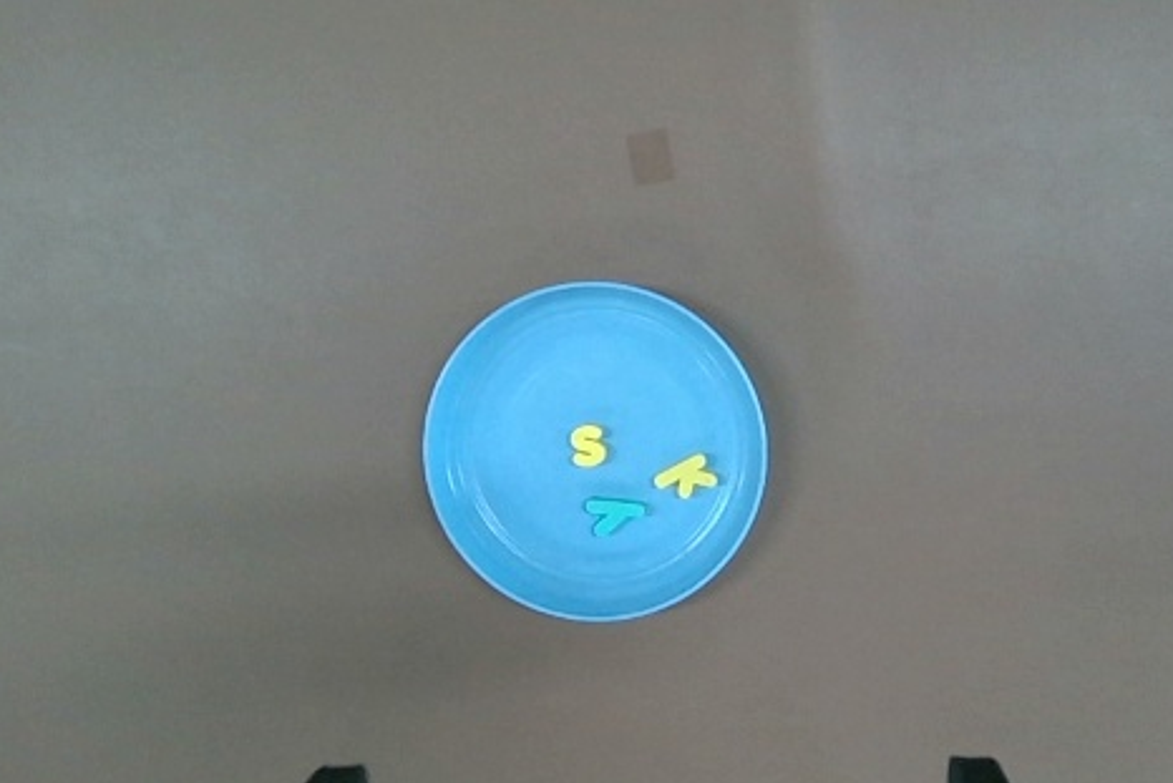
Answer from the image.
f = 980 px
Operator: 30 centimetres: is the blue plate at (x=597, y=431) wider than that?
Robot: no
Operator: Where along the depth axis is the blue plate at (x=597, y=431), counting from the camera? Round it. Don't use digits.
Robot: fifty-eight centimetres
